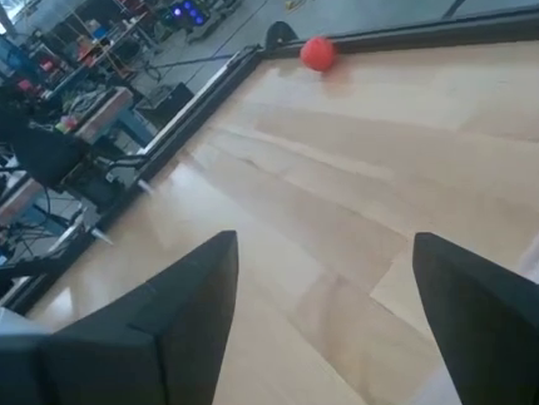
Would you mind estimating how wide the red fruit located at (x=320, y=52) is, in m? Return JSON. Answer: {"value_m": 0.044}
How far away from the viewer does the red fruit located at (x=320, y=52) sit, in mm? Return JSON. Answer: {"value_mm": 518}
